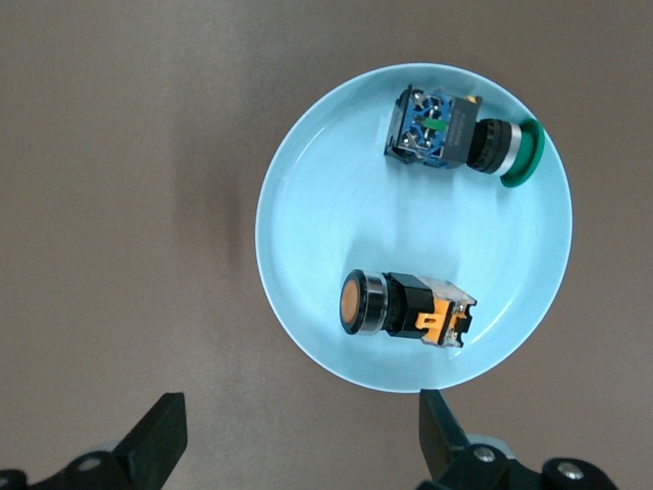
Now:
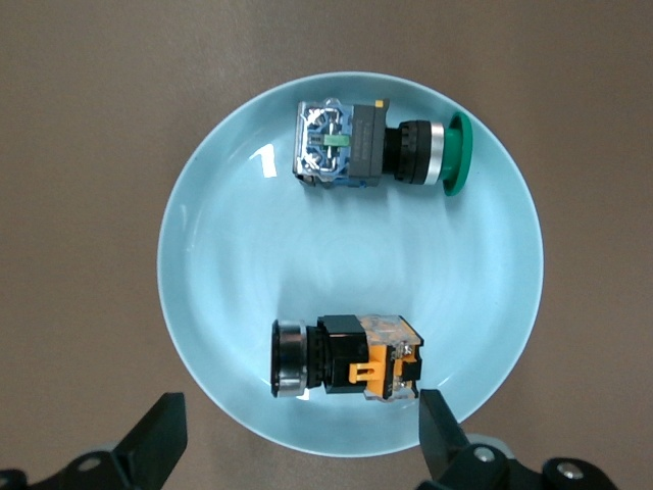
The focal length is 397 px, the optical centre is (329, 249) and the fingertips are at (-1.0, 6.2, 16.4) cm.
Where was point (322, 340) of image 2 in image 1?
[396, 291]
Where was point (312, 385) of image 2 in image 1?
[384, 327]
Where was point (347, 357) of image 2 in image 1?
[419, 307]
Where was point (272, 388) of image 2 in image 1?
[354, 326]
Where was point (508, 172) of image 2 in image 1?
[555, 176]
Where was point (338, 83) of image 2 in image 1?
[437, 73]
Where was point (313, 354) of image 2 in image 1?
[391, 302]
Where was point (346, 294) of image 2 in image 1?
[405, 257]
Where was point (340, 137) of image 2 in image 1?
[438, 122]
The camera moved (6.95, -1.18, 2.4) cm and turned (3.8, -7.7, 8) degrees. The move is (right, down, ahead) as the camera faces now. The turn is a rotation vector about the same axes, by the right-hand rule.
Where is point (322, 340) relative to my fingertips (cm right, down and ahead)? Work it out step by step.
Same point in image 1: (396, 291)
Lens distortion: small
Corrected for the turn = (396, 291) rotated by (-3.8, 7.7, -8) degrees = (461, 306)
Disparity in x = 461 - 322 = 139 px
Pixels from centre = 461 - 329 = 132 px
Depth = (focal length * move right - pixels from centre * move ahead) / disparity = (397 * 6.95 - 132 * 2.4) / 139 = (2759.15 - 316.8) / 139 = 2442.35 / 139 = 17.6 cm
Right of the camera = (x - centre x) * depth / focal length = (322 - 329) * 17.6 / 397 = -0.3 cm
Down from the camera = (y - centre y) * depth / focal length = (340 - 249) * 17.6 / 397 = 4.0 cm
From the fingertips = (right, down, depth) - fingertips = (-0.3, 4.0, 17.6) - (-1.0, 6.2, 16.4) = (0.7, -2.2, 1.2) cm
Between the fingers? no
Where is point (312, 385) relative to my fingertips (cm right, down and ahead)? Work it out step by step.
Same point in image 1: (384, 327)
Lens distortion: small
Corrected for the turn = (384, 327) rotated by (-3.8, 7.7, -8) degrees = (454, 345)
Disparity in x = 454 - 312 = 142 px
Pixels from centre = 454 - 329 = 125 px
Depth = (focal length * move right - pixels from centre * move ahead) / disparity = (397 * 6.95 - 125 * 2.4) / 142 = (2759.15 - 300) / 142 = 2459.15 / 142 = 17.3 cm
Right of the camera = (x - centre x) * depth / focal length = (312 - 329) * 17.3 / 397 = -0.7 cm
Down from the camera = (y - centre y) * depth / focal length = (385 - 249) * 17.3 / 397 = 5.9 cm
From the fingertips = (right, down, depth) - fingertips = (-0.7, 5.9, 17.3) - (-1.0, 6.2, 16.4) = (0.3, -0.3, 0.9) cm
Between the fingers? maybe
